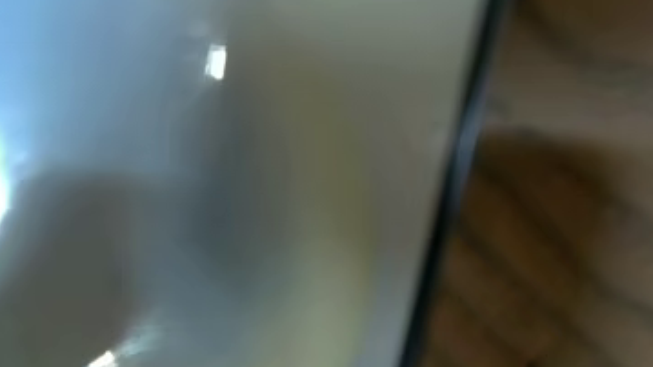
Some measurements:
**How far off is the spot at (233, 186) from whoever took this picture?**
0.082 metres

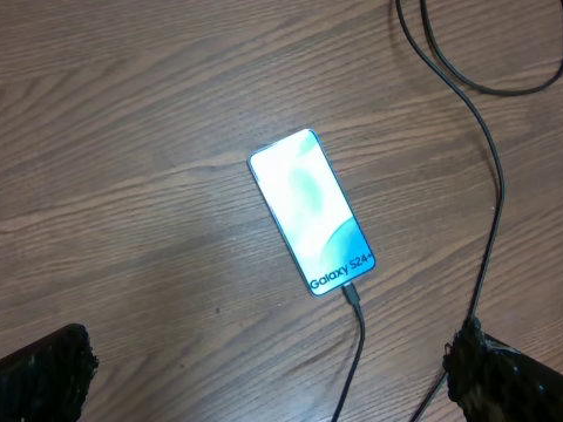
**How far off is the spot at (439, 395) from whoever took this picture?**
0.401 metres

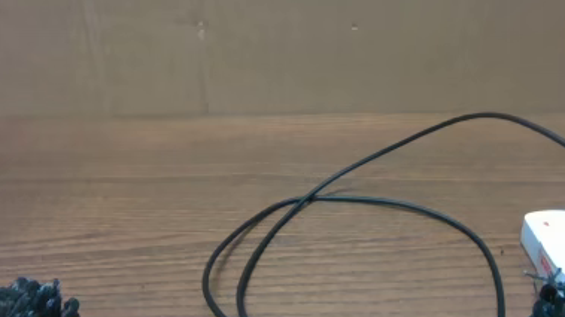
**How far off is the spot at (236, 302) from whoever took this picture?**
0.348 metres

